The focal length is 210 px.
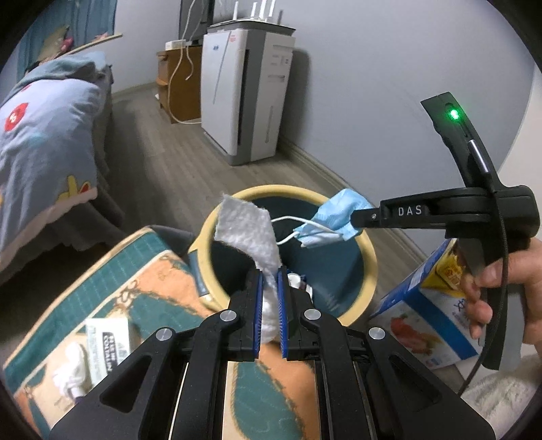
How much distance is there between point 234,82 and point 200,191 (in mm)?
411

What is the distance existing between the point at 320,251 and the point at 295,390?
280mm

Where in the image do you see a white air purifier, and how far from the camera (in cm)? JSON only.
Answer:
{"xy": [244, 95], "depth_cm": 63.3}

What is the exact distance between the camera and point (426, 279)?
0.296 metres

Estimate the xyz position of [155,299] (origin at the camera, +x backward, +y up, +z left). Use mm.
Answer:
(-229, -99, 151)

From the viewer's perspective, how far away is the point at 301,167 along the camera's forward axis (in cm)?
89.7

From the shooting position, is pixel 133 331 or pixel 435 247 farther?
pixel 435 247

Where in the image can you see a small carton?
[107,338]

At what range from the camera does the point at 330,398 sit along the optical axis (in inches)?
1.47

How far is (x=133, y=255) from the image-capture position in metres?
0.261

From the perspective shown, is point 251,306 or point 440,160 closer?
point 251,306

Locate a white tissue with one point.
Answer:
(246, 227)

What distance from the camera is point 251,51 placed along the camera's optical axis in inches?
20.18

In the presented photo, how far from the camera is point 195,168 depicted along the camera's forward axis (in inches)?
31.85

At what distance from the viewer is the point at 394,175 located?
0.572 metres

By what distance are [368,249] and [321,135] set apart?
597mm

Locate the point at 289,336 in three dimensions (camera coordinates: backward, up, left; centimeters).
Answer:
(-6.6, -4.0, -0.6)

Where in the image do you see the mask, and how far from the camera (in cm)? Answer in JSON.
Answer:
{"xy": [334, 218], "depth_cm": 20.8}

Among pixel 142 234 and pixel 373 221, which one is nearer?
pixel 373 221

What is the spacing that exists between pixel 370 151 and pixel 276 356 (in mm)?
651

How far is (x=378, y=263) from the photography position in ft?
2.015
